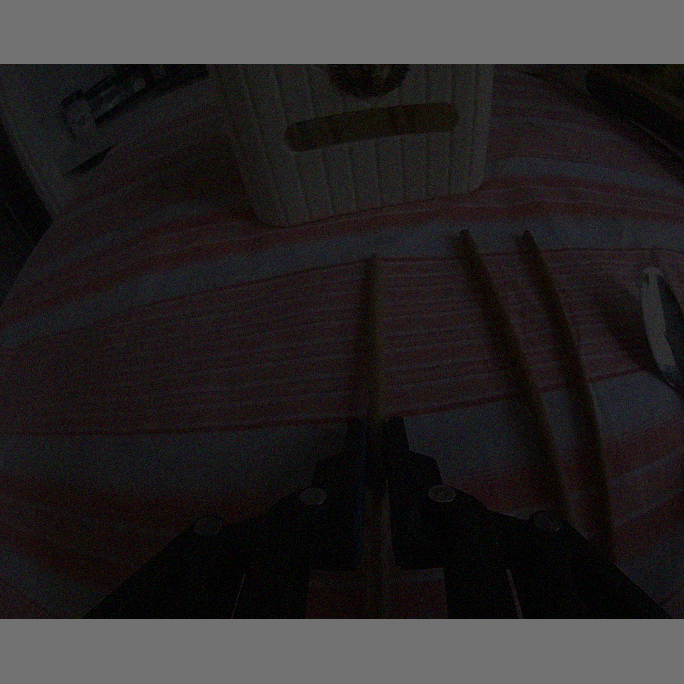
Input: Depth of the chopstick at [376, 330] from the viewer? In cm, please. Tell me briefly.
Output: Depth: 14.8 cm.
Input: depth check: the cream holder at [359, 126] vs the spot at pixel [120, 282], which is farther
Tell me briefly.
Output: Looks like the spot at pixel [120, 282].
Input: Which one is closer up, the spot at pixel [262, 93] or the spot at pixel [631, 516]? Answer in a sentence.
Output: The spot at pixel [631, 516] is in front.
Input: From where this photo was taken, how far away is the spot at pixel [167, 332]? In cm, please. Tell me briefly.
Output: Roughly 17.1 cm.
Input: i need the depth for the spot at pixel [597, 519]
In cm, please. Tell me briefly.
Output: Maybe 8.8 cm.
